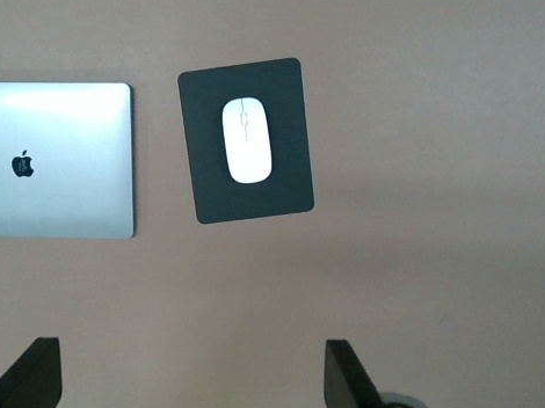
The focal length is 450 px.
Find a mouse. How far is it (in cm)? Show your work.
Position in the image: (244, 115)
Opposite edges: (241, 99), (253, 182)
Size in the image = sqrt((253 - 241)^2 + (182 - 99)^2) = 84 px
Actual size: about 11.1 cm
Distance = focal length * actual size / size in the image = 450 * 11.1 / 84 = 59.5 cm
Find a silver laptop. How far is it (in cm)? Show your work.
Position in the image: (16, 159)
Opposite edges: (20, 84), (20, 235)
Size in the image = 235 - 84 = 151 px
Actual size: about 20.9 cm
Distance = focal length * actual size / size in the image = 450 * 20.9 / 151 = 62.3 cm
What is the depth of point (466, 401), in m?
0.67
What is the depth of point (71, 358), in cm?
66.4
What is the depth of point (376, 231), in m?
0.63
